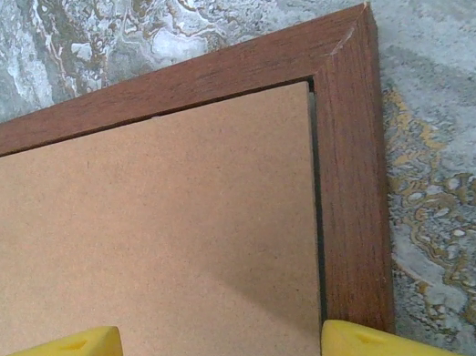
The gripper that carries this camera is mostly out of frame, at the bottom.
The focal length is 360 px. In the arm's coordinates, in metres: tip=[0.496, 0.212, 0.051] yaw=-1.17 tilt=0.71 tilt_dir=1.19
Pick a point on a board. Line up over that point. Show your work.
Board: pixel (134, 234)
Where the gripper would land: (254, 321)
Error right in the picture ≈ -0.051 m
Error up in the picture ≈ 0.027 m
Picture right, in the arm's axes = (cos(yaw), sin(yaw)) = (cos(-1.17), sin(-1.17)) = (0.390, -0.921)
Picture up, in the arm's axes = (-sin(yaw), cos(yaw)) = (0.921, 0.390)
Move = error right × picture right + error up × picture up = -0.051 × (0.390, -0.921) + 0.027 × (0.921, 0.390) = (0.005, 0.058) m
Goal = tip + move = (0.496, 0.212) + (0.005, 0.058) = (0.501, 0.270) m
Distance to move = √(0.005² + 0.058²) = 0.058 m
Lined up before the move (within 0.02 m)? 0.058 ≥ 0.02, so no
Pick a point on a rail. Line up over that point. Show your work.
Rail: pixel (352, 169)
Where the gripper would land: (254, 321)
Error right in the picture ≈ 0.031 m
Error up in the picture ≈ 0.045 m
Picture right, in the arm's axes = (cos(yaw), sin(yaw)) = (cos(-1.17), sin(-1.17)) = (0.390, -0.921)
Picture up, in the arm's axes = (-sin(yaw), cos(yaw)) = (0.921, 0.390)
Move = error right × picture right + error up × picture up = 0.031 × (0.390, -0.921) + 0.045 × (0.921, 0.390) = (0.054, -0.011) m
Goal = tip + move = (0.496, 0.212) + (0.054, -0.011) = (0.550, 0.201) m
Distance to move = √(0.054² + (-0.011)²) = 0.055 m
Lined up before the move (within 0.02 m)? 0.055 ≥ 0.02, so no
